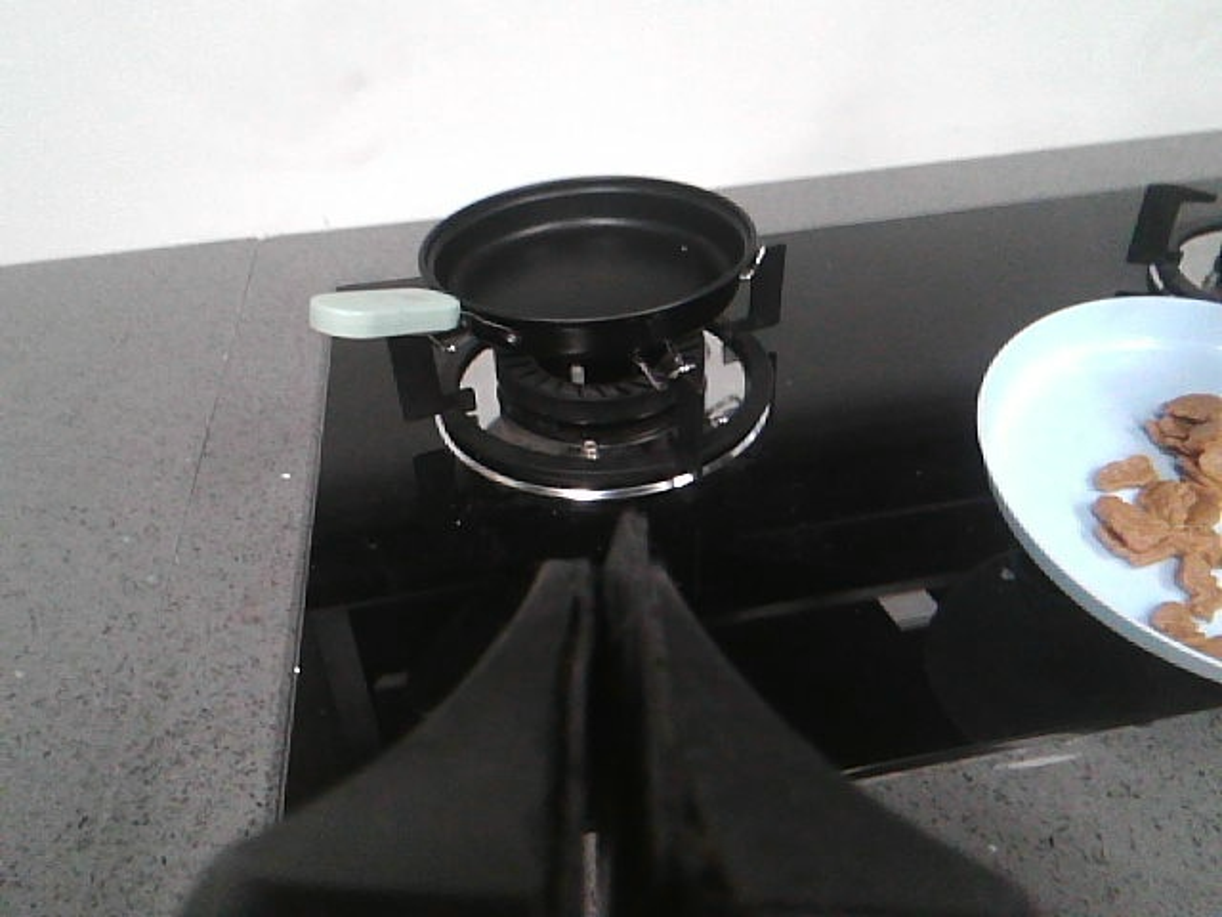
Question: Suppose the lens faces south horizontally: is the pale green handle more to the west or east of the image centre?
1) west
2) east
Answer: 2) east

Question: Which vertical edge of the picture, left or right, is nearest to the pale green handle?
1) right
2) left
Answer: 2) left

